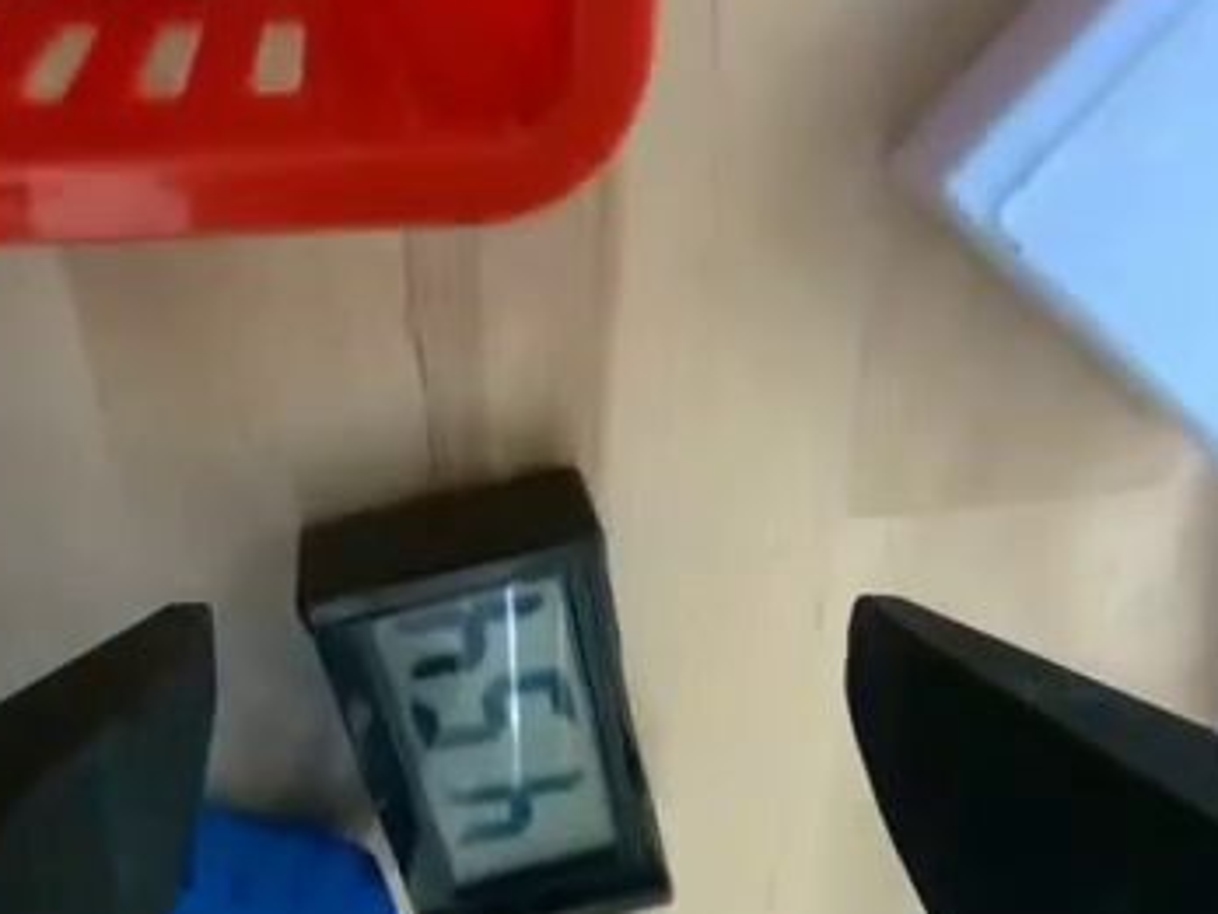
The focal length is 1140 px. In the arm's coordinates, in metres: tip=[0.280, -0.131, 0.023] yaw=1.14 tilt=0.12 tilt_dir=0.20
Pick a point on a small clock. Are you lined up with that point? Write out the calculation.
Small clock: pixel (460, 618)
Going straight down, the gripper lands at: (529, 549)
Gap right in the picture ~ -0.008 m
Gap up in the picture ~ -0.009 m
Picture right, in the arm's axes = (cos(yaw), sin(yaw)) = (cos(1.14), sin(1.14)) = (0.418, 0.909)
Picture up, in the arm's axes = (-sin(yaw), cos(yaw)) = (-0.909, 0.418)
Move = gap right * picture right + gap up * picture up = -0.008 * (0.418, 0.909) + (-0.009) * (-0.909, 0.418) = (0.005, -0.011) m
Target = tip + move = (0.280, -0.131) + (0.005, -0.011) = (0.285, -0.142) m
Distance to move = sqrt(0.005**2 + (-0.011)**2) = 0.012 m
Lined up (within 0.02 m)? 0.012 < 0.02, so yes
